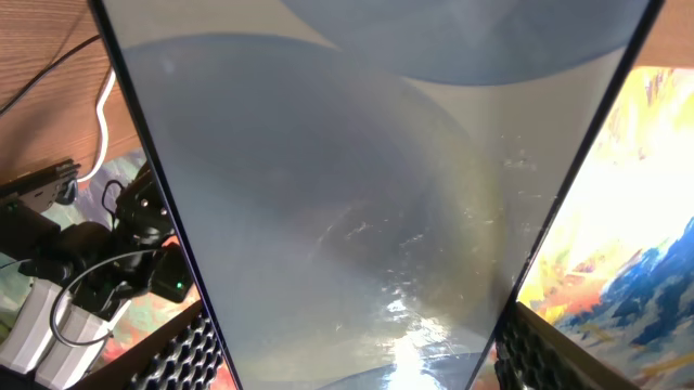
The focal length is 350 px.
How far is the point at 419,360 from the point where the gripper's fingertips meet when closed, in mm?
28

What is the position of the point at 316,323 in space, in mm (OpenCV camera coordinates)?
(-8, 33, 92)

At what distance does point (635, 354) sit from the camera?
49.06 inches

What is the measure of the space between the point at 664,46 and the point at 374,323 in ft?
2.45

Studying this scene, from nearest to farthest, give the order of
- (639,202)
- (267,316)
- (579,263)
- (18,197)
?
(267,316) → (18,197) → (639,202) → (579,263)

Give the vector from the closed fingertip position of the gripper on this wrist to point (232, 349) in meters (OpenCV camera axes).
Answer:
(-0.031, 0.009, 0.003)

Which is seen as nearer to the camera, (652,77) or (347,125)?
(347,125)

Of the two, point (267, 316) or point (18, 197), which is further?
point (18, 197)

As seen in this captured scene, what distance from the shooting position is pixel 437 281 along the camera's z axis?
0.08 meters

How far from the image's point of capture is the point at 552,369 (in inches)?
2.69

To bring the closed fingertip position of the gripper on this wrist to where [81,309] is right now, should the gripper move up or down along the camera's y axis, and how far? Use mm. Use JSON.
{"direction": "down", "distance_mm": 125}

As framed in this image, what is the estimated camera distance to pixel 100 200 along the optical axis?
3.386ft

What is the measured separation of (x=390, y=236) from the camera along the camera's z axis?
0.07 metres

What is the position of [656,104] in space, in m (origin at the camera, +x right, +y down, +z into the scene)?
(0.798, -0.236, 0.903)

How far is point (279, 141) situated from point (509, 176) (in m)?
0.04

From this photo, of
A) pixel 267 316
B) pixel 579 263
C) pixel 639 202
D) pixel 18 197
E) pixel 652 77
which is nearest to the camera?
pixel 267 316

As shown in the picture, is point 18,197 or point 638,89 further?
point 638,89

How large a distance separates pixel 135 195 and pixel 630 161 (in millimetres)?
1175

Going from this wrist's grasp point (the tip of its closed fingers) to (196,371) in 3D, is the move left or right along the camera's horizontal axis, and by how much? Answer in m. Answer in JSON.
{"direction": "left", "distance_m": 0.035}

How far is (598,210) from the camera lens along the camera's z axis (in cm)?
103.1

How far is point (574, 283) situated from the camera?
1.14 meters

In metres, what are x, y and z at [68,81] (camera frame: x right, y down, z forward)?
(-0.370, -0.151, 0.462)

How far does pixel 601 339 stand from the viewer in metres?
1.22

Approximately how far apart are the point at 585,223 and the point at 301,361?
1.19 m

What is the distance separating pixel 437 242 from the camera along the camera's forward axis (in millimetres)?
76

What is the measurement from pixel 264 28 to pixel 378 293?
0.06 meters
